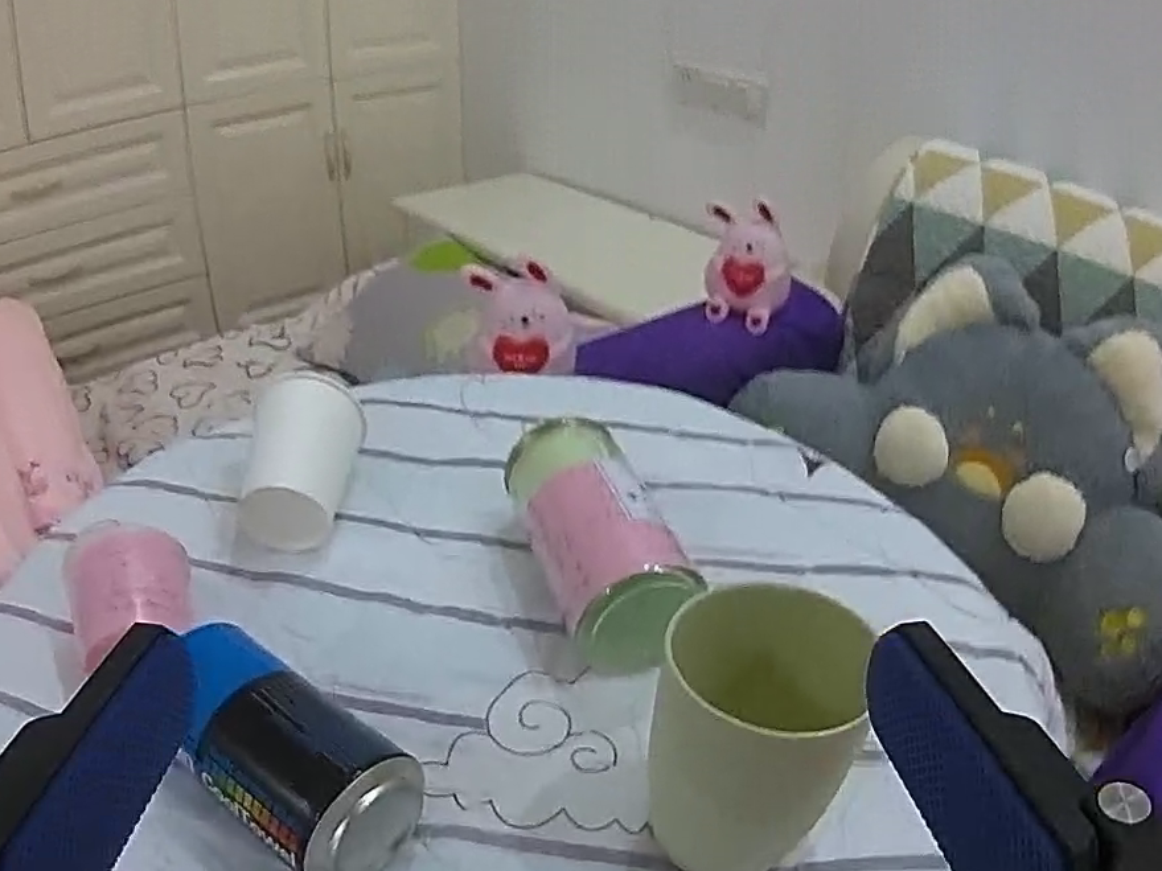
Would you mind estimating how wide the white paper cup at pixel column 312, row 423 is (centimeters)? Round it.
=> Somewhere near 6 cm.
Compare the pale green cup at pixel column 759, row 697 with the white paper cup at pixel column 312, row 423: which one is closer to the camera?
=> That would be the pale green cup.
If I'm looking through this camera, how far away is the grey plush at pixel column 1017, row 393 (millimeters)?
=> Roughly 773 mm.
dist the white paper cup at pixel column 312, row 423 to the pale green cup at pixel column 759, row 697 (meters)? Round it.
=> Estimated: 0.28 m.
